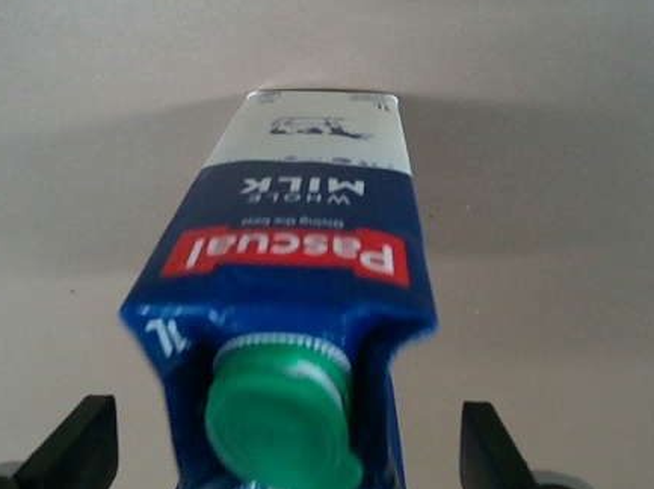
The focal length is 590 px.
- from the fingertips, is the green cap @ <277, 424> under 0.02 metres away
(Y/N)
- N
